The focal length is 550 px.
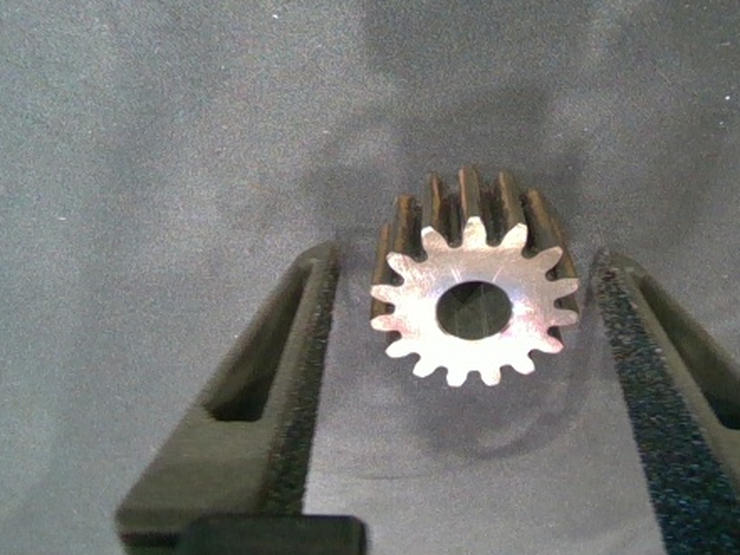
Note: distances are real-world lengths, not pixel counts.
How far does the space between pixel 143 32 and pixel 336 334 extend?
0.079m

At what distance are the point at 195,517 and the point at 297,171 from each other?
73 mm

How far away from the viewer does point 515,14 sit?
9.7 centimetres

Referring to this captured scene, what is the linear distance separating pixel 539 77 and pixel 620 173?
0.028 m

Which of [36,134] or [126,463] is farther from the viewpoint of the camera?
[126,463]

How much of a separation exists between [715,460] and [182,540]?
68mm

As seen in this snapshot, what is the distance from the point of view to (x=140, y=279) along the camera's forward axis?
0.139m

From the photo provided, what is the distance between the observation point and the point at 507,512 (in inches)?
7.21

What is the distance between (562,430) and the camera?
6.21 inches

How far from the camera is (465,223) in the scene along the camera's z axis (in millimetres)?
95

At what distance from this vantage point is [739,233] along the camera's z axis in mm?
116

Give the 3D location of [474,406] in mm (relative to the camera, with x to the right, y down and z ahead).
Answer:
(30, 37, 155)

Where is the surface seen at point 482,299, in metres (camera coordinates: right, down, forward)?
(0.023, 0.005, 0.111)

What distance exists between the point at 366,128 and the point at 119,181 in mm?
56

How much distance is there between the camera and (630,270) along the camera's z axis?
110 mm

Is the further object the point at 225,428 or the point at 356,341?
the point at 356,341

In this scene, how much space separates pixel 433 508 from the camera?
0.185m

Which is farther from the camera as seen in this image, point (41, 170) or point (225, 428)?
point (41, 170)

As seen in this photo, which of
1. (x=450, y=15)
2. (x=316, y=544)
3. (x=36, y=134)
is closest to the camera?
(x=316, y=544)

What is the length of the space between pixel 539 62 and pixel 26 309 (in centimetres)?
13.9

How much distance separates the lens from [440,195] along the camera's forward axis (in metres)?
0.111

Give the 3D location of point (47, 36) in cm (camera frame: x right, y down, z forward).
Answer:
(-6.1, -4.6, 10.9)

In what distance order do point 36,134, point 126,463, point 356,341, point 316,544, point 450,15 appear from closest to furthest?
point 316,544 < point 450,15 < point 36,134 < point 356,341 < point 126,463
